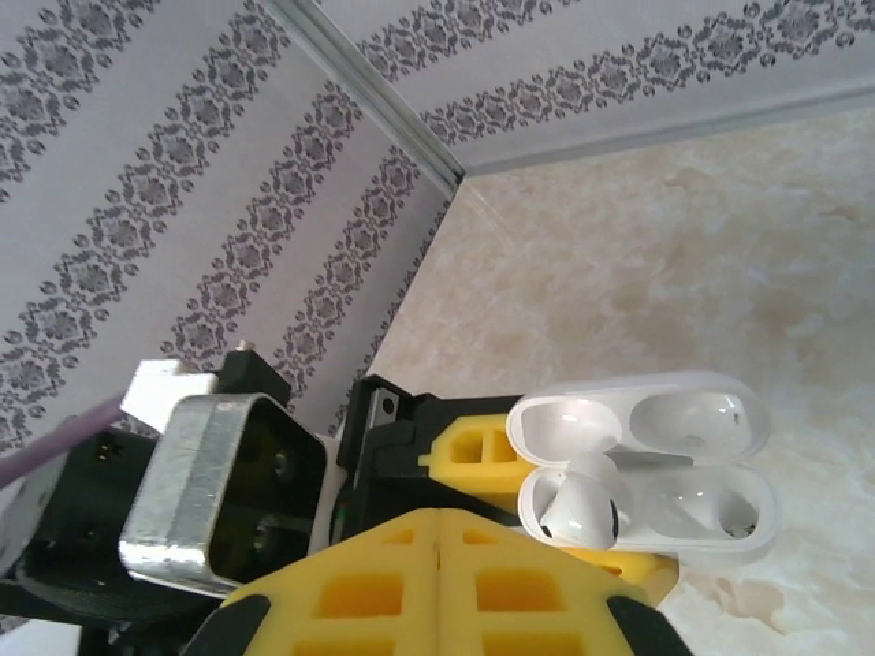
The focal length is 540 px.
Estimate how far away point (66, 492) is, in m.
0.172
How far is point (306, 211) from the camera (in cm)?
75.2
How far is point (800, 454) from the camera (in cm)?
36.9
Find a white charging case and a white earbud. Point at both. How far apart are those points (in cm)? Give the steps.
White charging case: at (678, 431), depth ≈ 12.7 cm
White earbud: at (581, 515), depth ≈ 12.1 cm
Offset in the image plane ≈ 3.0 cm
Depth offset = 12.7 - 12.1 = 0.6 cm
Total distance = √(offset in the image plane² + depth offset²) = √(3.0² + 0.6²) = 3.1 cm
